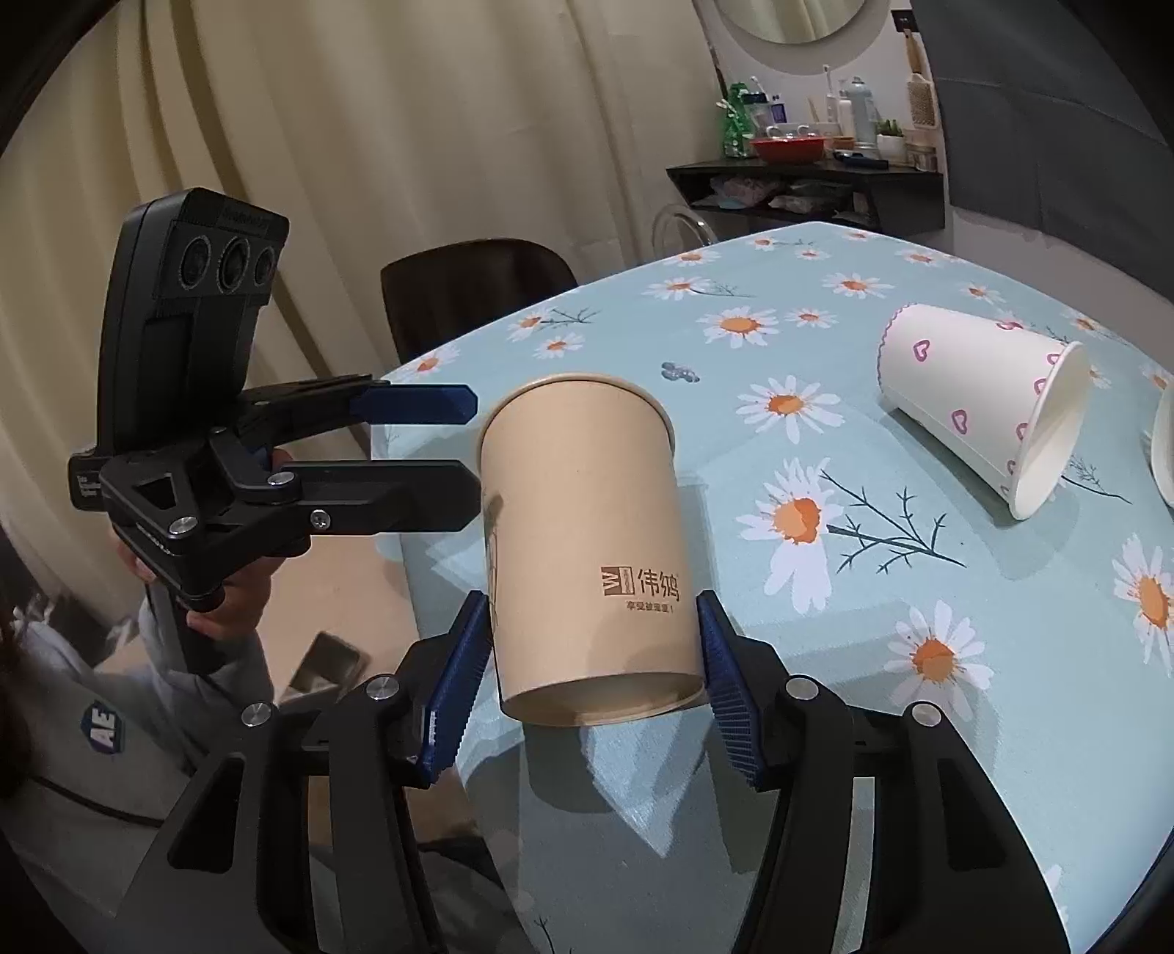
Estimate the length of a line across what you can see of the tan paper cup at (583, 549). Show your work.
Actual size ≈ 5.1 cm
Opposite edges: (486, 560), (685, 539)
Size in the image = √((685 − 486)² + (560 − 539)²) = 200 px
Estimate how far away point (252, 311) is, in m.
0.137
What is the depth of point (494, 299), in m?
0.591
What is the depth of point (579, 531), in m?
0.103
